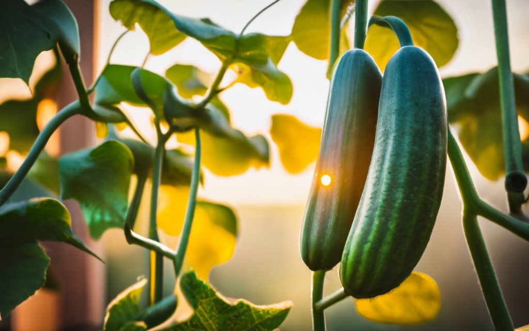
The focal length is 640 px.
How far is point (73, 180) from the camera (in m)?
0.57
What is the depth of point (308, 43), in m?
0.59
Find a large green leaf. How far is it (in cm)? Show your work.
Location: (99, 183)
Edges: (94, 148), (102, 234)
Span in pixels = √((102 − 94)² + (234 − 148)²) = 86 px
True span ≈ 7.6 cm
Distance = focal length × true span ÷ span in pixels = 640 × 7.6 ÷ 86 = 56.6 cm
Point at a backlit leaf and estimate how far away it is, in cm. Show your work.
Location: (225, 311)
Edges: (189, 303), (282, 320)
Span in pixels = √((282 − 189)² + (320 − 303)²) = 95 px
True span ≈ 6.6 cm
Distance = focal length × true span ÷ span in pixels = 640 × 6.6 ÷ 95 = 44.5 cm
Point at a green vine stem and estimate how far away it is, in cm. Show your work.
Location: (152, 223)
Edges: (155, 302), (156, 119)
Span in pixels = √((156 − 155)² + (302 − 119)²) = 183 px
True span ≈ 14.9 cm
Distance = focal length × true span ÷ span in pixels = 640 × 14.9 ÷ 183 = 52.1 cm
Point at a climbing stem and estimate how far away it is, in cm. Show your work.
Location: (190, 207)
Edges: (177, 276), (199, 130)
Span in pixels = √((199 − 177)² + (276 − 130)²) = 148 px
True span ≈ 11.9 cm
Distance = focal length × true span ÷ span in pixels = 640 × 11.9 ÷ 148 = 51.5 cm
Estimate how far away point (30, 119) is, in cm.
65.0
